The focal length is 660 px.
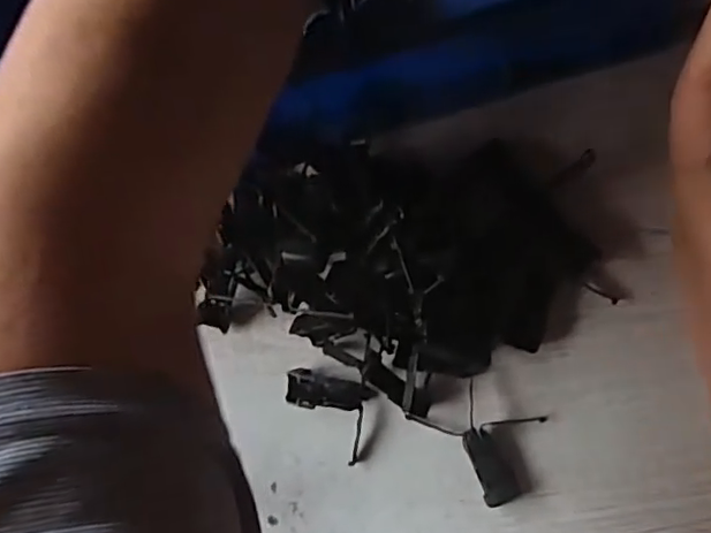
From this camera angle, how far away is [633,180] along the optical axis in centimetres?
35.2

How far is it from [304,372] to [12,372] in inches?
8.89

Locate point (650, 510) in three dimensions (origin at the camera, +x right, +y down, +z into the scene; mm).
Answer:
(167, 138, 338)

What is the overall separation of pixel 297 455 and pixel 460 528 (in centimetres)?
10.9

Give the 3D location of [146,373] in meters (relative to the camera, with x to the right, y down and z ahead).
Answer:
(-0.058, 0.032, 0.197)

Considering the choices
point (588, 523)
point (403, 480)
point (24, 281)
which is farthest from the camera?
point (403, 480)

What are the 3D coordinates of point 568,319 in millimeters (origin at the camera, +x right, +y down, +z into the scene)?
(122, 31, 357)

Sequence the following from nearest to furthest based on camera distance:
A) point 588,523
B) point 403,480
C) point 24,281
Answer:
point 24,281, point 588,523, point 403,480

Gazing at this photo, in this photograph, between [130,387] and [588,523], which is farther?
[588,523]

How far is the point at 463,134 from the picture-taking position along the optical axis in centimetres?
39.0

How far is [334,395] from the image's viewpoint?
1.258 ft

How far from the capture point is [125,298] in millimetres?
200

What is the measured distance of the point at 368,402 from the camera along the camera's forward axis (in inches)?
15.34

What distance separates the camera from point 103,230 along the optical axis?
7.87 inches

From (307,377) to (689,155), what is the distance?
235mm

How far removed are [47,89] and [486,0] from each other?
156 millimetres

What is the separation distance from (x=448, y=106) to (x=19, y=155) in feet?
0.756

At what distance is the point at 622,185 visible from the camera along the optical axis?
354 millimetres

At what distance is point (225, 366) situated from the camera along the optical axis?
41.9 cm

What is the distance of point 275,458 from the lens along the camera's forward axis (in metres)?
0.407

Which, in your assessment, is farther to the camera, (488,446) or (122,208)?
(488,446)

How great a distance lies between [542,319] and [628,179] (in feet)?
0.296
